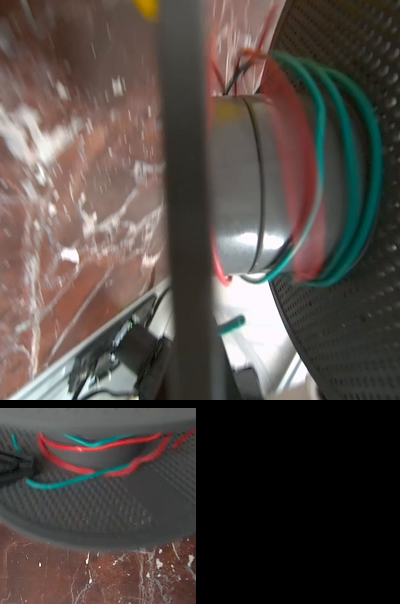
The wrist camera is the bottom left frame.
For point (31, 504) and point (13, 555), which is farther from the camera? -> Point (13, 555).
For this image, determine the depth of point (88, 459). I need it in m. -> About 0.151 m.
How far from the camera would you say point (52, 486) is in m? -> About 0.146 m.
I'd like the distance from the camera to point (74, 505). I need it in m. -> About 0.143 m.
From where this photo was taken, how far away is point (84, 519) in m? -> About 0.138 m.
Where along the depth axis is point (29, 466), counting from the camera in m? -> About 0.149 m.
